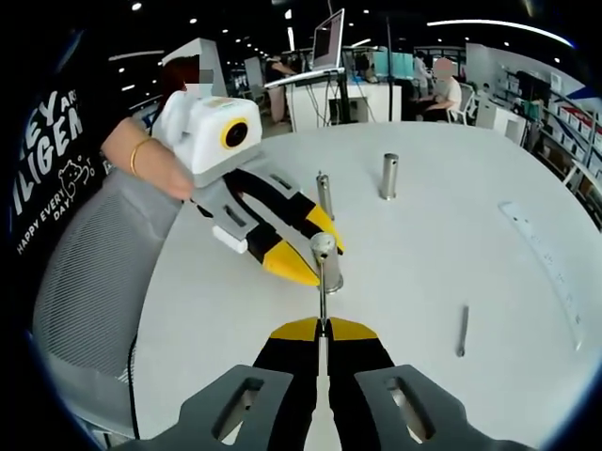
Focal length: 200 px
Q: Estimate the camera's range to the surface at (152,319). (Unit: inches) Reply in plain English.
A: I'd estimate 6.8 inches.
Q: Check: the surface at (275,256) nearer than 2 inches to camera?
A: no
Q: Need depth of the surface at (329,308) from the camera. (Unit: inches) Reply in plain English.
A: 6.9 inches.
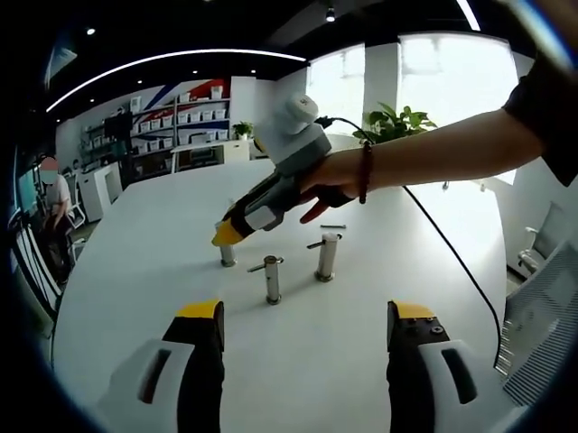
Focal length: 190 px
Q: Estimate the camera's range to the surface at (387,110). (Unit: inches) Reply in plain English.
A: I'd estimate 27.5 inches.
Q: Check: the surface at (319,74) nearer than 300 inches to camera?
A: yes
Q: Need depth of the surface at (386,344) from the camera. (Unit: inches) Reply in plain English.
A: 6.2 inches.
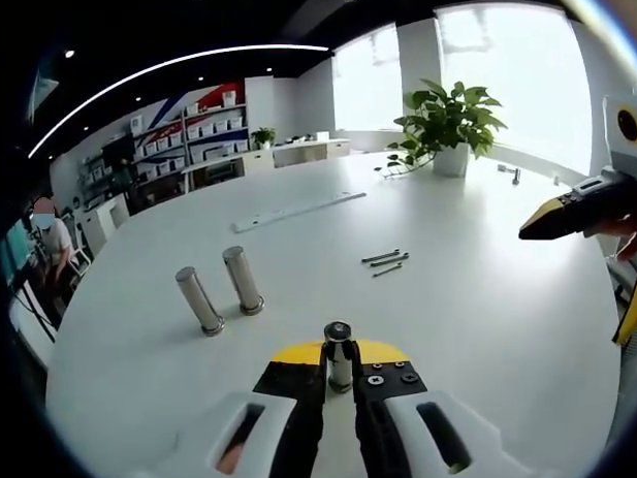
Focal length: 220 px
Q: Estimate the camera's range to the surface at (327,408). (Unit: inches) Reply in plain English.
A: I'd estimate 4.4 inches.
Q: Check: the surface at (388,114) nearer than 70 inches to camera?
A: no
Q: Need depth of the surface at (213,225) from the camera. (Unit: inches) Reply in plain English.
A: 16.6 inches.
